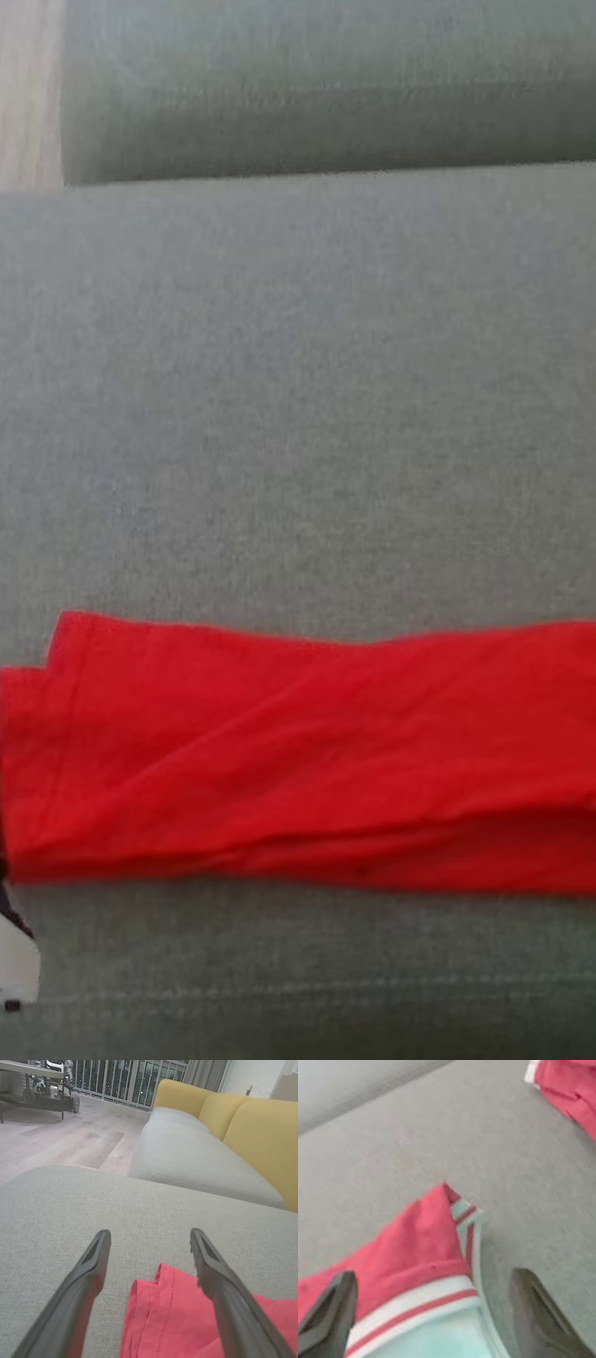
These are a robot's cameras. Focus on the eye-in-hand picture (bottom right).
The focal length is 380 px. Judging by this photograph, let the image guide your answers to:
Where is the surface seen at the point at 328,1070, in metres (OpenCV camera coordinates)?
(-0.216, -0.251, 0.705)

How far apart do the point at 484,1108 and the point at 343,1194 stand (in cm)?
13.1

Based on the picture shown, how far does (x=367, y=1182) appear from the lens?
0.29 metres

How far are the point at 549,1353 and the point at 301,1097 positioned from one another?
0.69 metres

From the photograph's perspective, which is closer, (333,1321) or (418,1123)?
(333,1321)

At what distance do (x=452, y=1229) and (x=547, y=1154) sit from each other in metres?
0.10

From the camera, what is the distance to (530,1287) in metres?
0.10

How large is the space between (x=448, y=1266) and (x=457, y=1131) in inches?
6.07

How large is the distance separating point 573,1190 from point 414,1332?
119 mm

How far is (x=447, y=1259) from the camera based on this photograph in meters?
0.17

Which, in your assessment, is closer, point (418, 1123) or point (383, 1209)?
point (383, 1209)

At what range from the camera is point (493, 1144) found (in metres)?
0.27

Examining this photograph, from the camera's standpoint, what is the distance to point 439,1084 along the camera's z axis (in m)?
0.39

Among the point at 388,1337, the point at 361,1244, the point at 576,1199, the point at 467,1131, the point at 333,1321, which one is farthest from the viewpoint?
the point at 467,1131

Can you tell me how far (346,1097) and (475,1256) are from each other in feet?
1.68

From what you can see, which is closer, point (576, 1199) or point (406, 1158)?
point (576, 1199)

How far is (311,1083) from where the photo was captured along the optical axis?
69.6cm

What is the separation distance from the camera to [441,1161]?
0.28 m

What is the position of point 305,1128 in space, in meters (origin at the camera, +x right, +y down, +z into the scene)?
(-0.236, -0.133, 0.635)

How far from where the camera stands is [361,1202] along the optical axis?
0.903 ft

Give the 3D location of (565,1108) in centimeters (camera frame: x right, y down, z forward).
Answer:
(7.8, -6.6, 26.4)

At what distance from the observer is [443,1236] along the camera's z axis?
18.1cm

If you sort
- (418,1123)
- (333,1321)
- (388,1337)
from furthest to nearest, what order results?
(418,1123), (388,1337), (333,1321)
